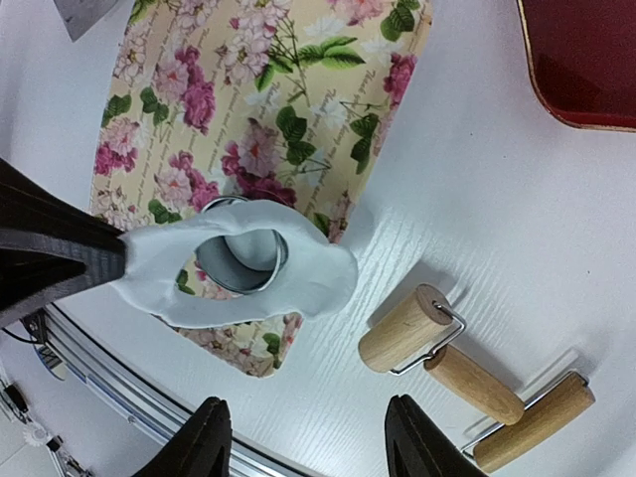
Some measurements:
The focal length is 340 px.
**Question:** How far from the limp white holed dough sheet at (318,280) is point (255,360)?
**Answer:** roughly 0.12 m

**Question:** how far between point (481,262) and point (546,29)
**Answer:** roughly 0.15 m

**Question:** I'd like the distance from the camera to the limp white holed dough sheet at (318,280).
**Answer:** roughly 0.18 m

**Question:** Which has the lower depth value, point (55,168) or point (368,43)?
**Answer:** point (368,43)

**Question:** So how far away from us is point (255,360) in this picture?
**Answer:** roughly 0.27 m

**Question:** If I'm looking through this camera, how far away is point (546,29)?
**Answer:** roughly 0.14 m

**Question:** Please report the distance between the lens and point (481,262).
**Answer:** roughly 0.20 m

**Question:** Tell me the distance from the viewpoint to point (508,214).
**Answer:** roughly 0.18 m

